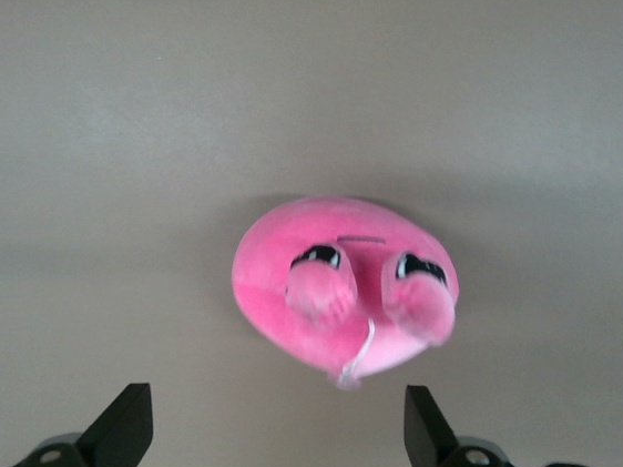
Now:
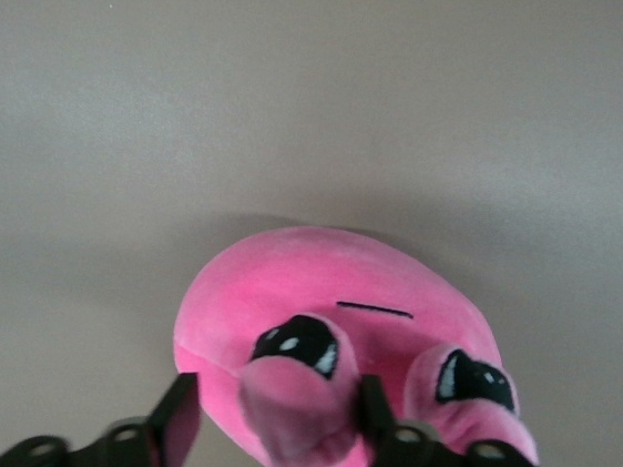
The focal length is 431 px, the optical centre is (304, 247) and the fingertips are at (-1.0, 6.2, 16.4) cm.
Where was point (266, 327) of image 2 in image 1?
[296, 256]
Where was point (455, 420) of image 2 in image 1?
[405, 286]
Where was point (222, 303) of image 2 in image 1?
[264, 249]
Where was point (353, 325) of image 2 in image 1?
[348, 249]
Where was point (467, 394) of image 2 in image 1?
[410, 270]
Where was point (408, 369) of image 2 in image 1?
[382, 269]
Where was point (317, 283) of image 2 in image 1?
[324, 227]
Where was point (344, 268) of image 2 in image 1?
[340, 217]
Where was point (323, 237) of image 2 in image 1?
[325, 201]
